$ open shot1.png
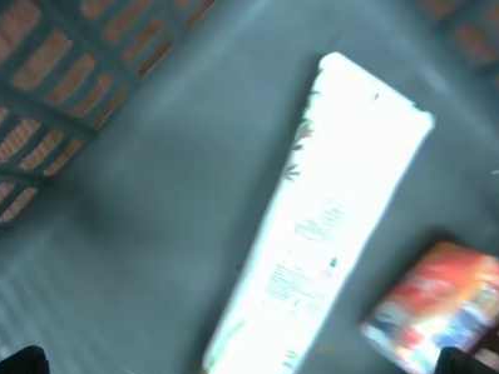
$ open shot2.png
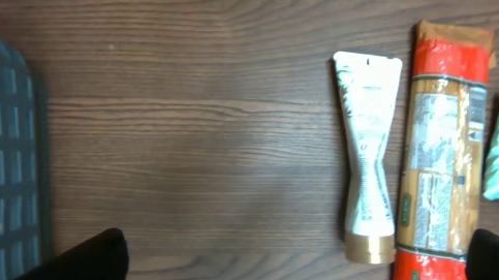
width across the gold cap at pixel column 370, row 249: 0.023m
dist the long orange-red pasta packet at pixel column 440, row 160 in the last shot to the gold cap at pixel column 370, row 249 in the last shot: 0.117m
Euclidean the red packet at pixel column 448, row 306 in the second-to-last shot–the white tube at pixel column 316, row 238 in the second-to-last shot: 0.074m
